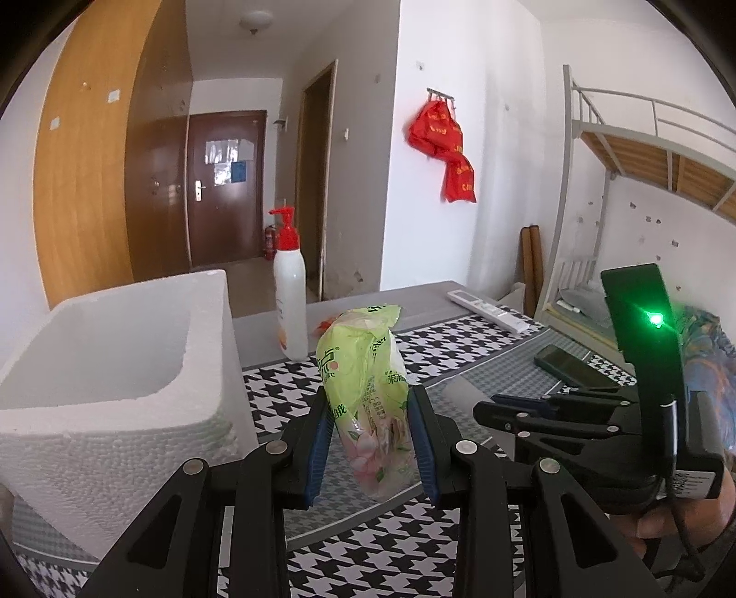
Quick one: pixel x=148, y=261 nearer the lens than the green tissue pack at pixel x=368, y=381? No.
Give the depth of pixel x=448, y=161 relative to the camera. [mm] ~1351 millimetres.
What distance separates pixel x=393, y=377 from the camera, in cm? ~11 centimetres.
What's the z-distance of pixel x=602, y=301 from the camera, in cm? ~129 centimetres.
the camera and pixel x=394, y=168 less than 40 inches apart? No.
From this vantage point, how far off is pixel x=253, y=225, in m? ~3.37 metres.
